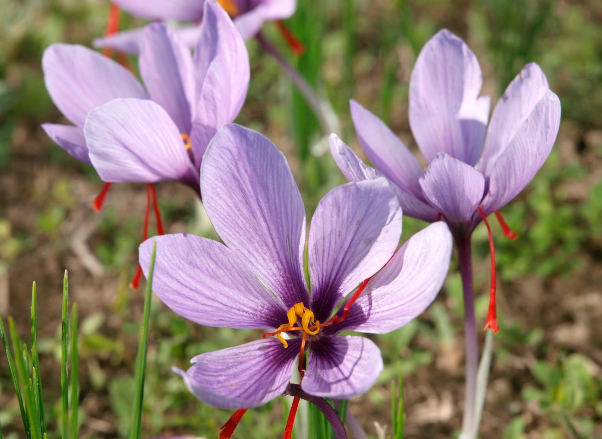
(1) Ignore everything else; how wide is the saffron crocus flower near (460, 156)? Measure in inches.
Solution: ~1.7 inches
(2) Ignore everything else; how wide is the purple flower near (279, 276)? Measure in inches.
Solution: ~2.1 inches
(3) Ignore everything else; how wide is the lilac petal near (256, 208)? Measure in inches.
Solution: ~0.7 inches
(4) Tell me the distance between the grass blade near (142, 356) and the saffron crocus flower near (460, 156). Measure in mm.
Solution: ~81 millimetres
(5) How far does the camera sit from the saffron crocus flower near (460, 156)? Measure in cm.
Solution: ~20.4 centimetres
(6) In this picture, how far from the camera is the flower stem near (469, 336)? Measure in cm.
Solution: ~20.1 centimetres
